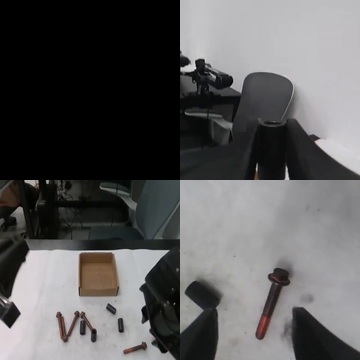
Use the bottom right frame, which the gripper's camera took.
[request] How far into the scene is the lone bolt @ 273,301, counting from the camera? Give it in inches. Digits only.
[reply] 7.6
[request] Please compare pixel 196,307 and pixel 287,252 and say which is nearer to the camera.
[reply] pixel 287,252
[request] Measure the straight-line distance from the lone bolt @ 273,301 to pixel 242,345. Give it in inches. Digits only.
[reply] 2.7
